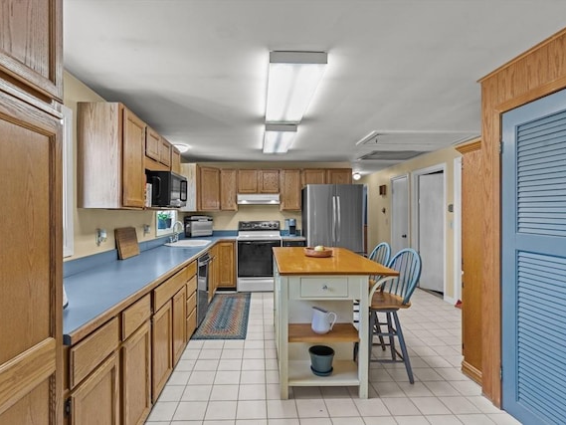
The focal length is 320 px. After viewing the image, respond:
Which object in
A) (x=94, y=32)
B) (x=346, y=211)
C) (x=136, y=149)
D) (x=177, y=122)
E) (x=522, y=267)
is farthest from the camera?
(x=346, y=211)

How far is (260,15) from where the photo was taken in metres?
1.62

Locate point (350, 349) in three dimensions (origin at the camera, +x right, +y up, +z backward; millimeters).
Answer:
(538, -1100, -2629)

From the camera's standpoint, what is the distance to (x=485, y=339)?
2342mm

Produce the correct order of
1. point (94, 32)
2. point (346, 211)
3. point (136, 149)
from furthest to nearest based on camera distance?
point (346, 211) → point (136, 149) → point (94, 32)

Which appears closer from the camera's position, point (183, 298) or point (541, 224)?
point (541, 224)

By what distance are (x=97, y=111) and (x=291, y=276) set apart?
5.98ft

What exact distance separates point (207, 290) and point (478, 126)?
378 cm

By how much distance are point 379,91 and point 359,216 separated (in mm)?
2926

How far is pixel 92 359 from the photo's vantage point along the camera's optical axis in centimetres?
130

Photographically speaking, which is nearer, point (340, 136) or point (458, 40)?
point (458, 40)

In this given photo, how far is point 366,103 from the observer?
2.95m

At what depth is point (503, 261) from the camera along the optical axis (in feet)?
7.13

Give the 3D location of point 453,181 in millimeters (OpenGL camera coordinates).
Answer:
(2405, 437, -4716)

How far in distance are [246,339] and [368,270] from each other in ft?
5.53

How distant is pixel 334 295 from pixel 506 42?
184cm

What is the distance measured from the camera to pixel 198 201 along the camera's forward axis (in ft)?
17.6

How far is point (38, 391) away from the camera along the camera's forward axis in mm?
857

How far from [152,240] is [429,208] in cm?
428

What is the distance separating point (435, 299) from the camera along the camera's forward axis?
16.3 feet

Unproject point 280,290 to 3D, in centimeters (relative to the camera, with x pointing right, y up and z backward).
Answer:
(-3, -57, -238)

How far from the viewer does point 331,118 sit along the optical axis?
11.2ft

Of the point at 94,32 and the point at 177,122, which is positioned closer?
the point at 94,32
